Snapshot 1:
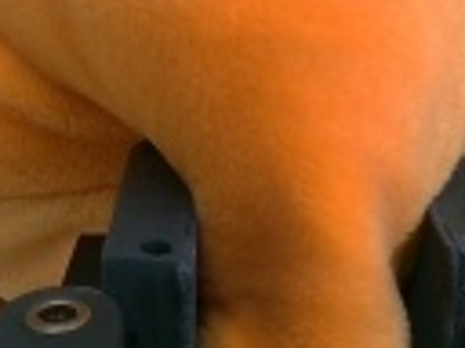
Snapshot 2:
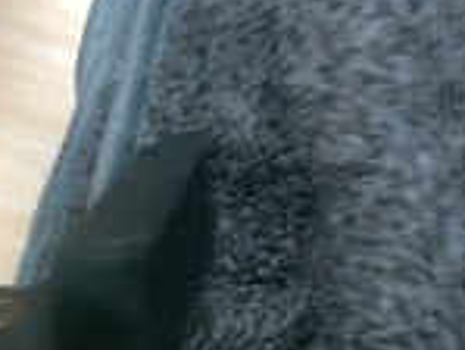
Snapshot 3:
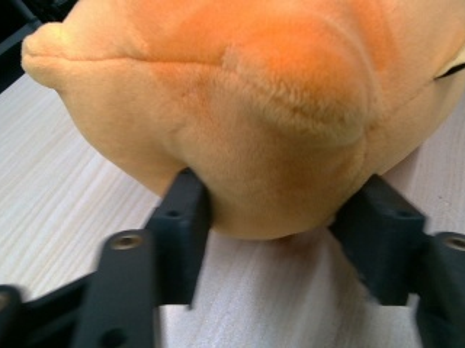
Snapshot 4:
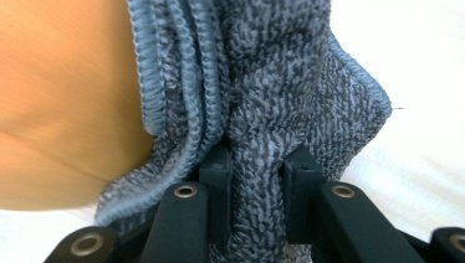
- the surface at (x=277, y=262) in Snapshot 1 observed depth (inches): 3
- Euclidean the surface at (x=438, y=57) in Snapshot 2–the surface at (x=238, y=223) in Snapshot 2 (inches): 2
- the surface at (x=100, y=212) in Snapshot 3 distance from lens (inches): 7
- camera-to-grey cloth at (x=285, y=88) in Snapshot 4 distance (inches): 3
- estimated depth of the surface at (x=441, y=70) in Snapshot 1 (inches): 3
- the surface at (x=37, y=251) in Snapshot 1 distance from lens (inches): 4
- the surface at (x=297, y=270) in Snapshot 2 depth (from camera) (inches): 5
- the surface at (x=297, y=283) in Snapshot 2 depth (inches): 5
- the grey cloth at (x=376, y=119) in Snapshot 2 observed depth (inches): 5
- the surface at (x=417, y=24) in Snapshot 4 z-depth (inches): 7
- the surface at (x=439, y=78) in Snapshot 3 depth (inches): 3
